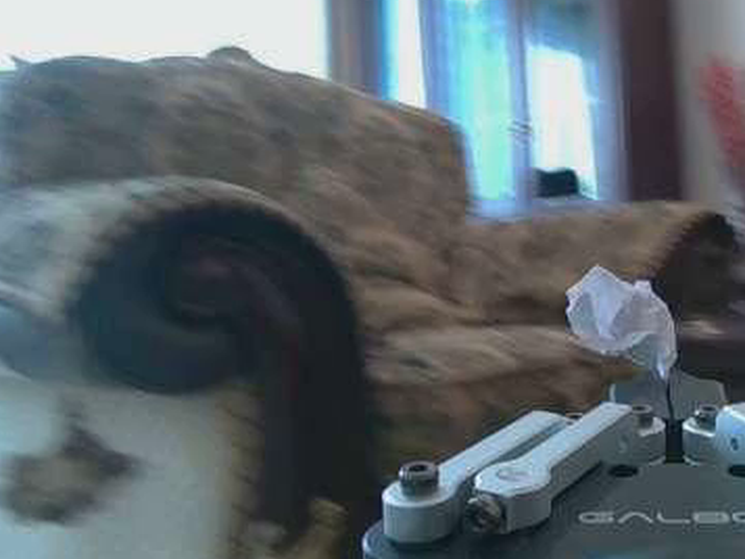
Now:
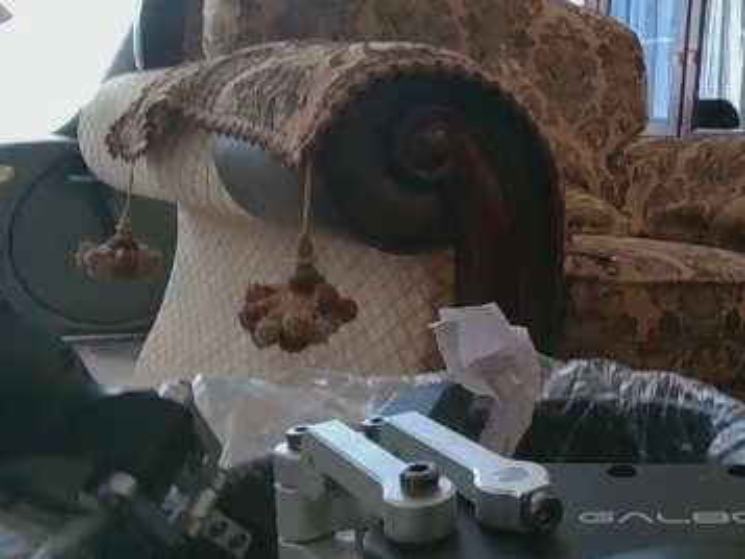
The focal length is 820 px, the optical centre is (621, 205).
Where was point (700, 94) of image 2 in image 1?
[542, 167]
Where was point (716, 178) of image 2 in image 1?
[544, 256]
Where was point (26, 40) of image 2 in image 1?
out of view
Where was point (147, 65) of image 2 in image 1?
out of view
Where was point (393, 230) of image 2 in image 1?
[177, 373]
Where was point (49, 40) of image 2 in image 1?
out of view
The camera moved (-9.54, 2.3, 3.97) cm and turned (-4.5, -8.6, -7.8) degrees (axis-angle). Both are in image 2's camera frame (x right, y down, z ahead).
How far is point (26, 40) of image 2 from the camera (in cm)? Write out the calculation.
Match in image 1: out of view, so can't triangulate
Depth ≈ 260.0 cm
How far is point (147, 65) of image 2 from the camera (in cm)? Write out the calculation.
Match in image 1: out of view, so can't triangulate
Depth ≈ 139.0 cm
